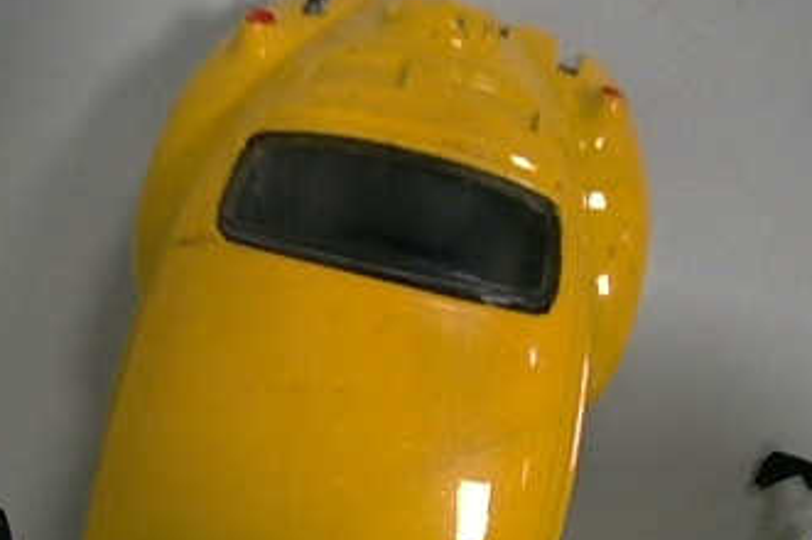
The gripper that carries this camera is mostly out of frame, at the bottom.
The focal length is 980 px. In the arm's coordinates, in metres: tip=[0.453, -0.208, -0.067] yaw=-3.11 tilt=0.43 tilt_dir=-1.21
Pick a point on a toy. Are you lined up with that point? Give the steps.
Toy: pixel (366, 467)
Where the gripper would land: (389, 514)
Gap right in the picture ≈ -0.001 m
Gap up in the picture ≈ 0.014 m
Picture right, in the arm's axes = (cos(yaw), sin(yaw)) = (cos(-3.11), sin(-3.11)) = (-1.000, -0.032)
Picture up, in the arm's axes = (-sin(yaw), cos(yaw)) = (0.032, -1.000)
Move = gap right × picture right + gap up × picture up = -0.001 × (-1.000, -0.032) + 0.014 × (0.032, -1.000) = (0.001, -0.014) m
Goal = tip + move = (0.453, -0.208) + (0.001, -0.014) = (0.454, -0.222) m
Distance to move = √(0.001² + (-0.014)²) = 0.014 m
Lined up (within 0.02 m)? 0.014 < 0.02, so yes
